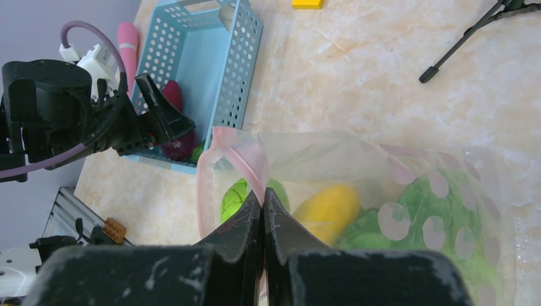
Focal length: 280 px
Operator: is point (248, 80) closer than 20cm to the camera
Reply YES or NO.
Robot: NO
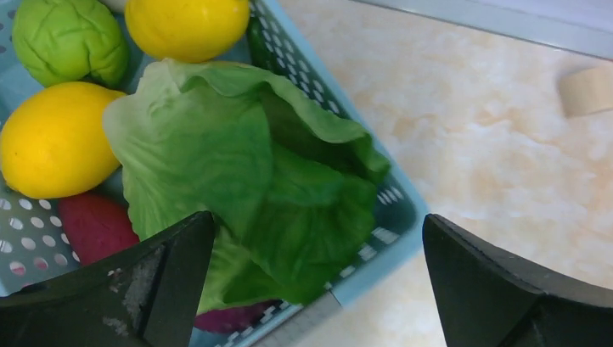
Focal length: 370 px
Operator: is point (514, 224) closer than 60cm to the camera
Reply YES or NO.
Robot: YES
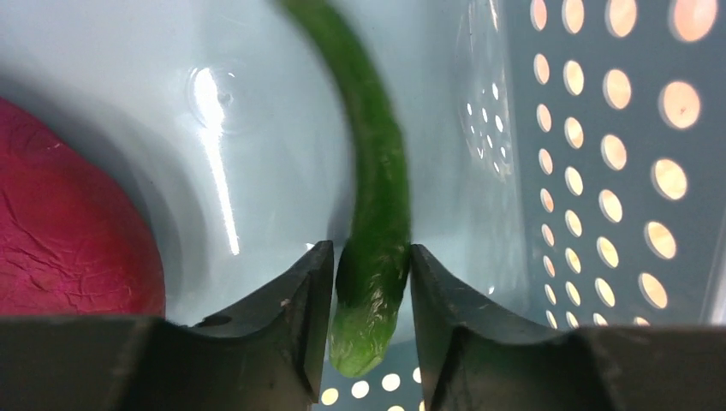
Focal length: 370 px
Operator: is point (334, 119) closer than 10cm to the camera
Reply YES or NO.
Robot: NO
